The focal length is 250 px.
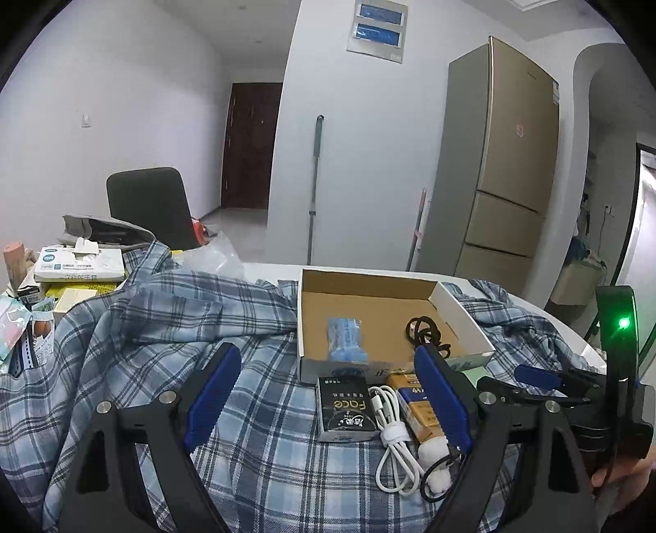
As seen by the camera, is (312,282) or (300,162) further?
(300,162)

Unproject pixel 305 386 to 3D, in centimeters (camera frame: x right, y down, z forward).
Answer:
(-2.3, 11.2, 24.2)

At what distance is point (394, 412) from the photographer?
0.197 m

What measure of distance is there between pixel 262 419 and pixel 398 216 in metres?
1.417

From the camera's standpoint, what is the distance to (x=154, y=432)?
4.9 cm

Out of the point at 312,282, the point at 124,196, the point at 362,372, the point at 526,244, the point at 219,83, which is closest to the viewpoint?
the point at 362,372

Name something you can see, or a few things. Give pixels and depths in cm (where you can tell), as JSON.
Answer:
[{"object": "black chair", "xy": [152, 205], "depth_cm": 70.8}, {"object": "white cable", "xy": [392, 427]}, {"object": "open cardboard box", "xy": [472, 324], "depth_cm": 31.2}, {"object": "fridge", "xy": [500, 172], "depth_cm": 85.4}, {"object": "yellow-blue pack", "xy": [418, 410], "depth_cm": 17.9}, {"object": "blue plaid shirt", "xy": [172, 324], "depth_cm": 24.5}]

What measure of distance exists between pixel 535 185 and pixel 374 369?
1288 millimetres

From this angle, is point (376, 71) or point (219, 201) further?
point (219, 201)

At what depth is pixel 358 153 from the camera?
1272 millimetres

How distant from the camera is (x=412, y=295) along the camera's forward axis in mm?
419

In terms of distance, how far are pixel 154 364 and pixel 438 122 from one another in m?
1.627

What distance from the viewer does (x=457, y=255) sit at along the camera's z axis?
1.086 metres

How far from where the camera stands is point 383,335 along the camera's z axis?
0.326 metres

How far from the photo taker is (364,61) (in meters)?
1.018

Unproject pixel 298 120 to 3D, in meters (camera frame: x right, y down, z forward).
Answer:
(-0.157, -0.849, 1.174)

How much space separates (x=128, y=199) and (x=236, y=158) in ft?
10.934

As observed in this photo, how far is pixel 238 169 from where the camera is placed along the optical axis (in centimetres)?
357.1
